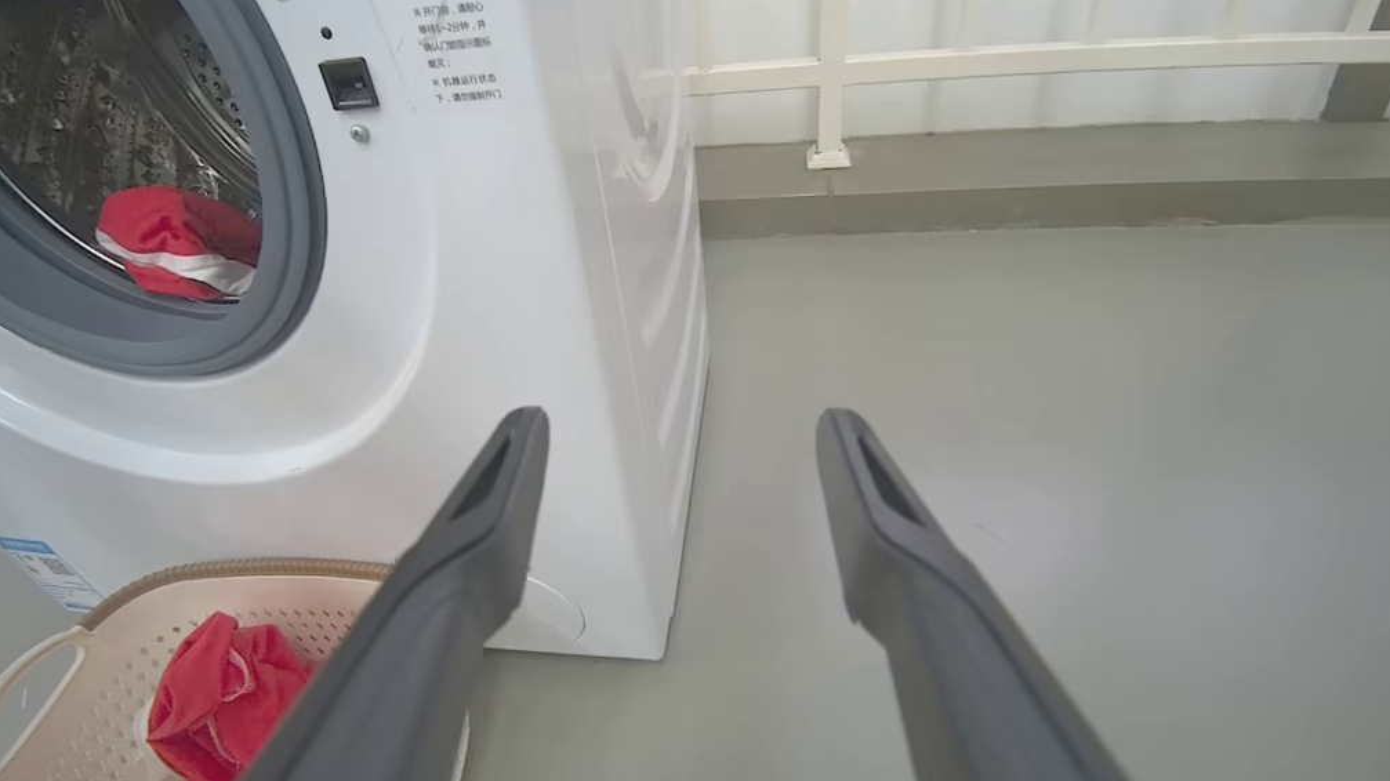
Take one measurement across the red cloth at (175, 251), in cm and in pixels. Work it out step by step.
Physical size ≈ 8.0 cm
Edge pixels: (165, 293), (190, 191)
Size in pixels = sqrt((190 - 165)^2 + (293 - 191)^2) = 105 px
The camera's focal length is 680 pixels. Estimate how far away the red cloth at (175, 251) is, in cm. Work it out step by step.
Distance from the camera = focal length * physical size / size in pixels = 680 * 8.0 / 105 = 51.8 cm
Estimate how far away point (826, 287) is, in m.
1.053
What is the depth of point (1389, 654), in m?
0.503
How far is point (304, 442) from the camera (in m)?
0.466
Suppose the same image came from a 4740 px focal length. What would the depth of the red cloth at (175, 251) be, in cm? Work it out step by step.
Distance from the camera = focal length * physical size / size in pixels = 4740 * 8.0 / 105 = 361.1 cm
